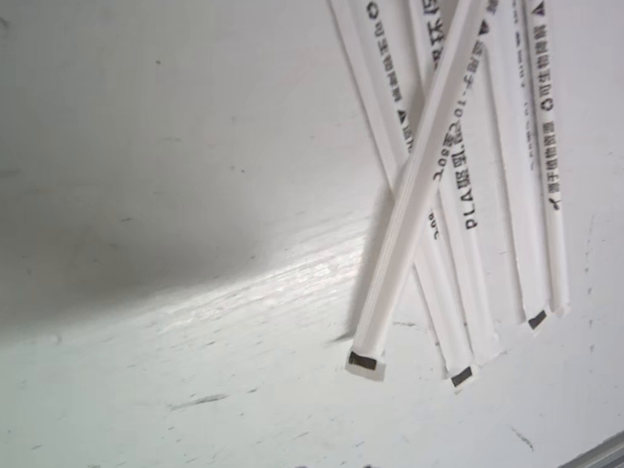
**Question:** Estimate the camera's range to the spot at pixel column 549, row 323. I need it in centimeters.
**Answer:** Close to 18.5 centimeters.

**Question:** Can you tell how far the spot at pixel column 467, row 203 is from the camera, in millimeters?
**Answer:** Estimated at 152 millimeters.

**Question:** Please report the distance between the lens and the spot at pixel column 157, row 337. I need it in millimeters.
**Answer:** 136 millimeters, roughly.

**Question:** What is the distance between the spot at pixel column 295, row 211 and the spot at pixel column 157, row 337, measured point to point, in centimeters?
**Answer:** Around 5.8 centimeters, point to point.

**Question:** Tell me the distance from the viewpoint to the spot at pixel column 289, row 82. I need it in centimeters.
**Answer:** I'd say 12.4 centimeters.

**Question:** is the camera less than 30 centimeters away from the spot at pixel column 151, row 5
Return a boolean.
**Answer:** true

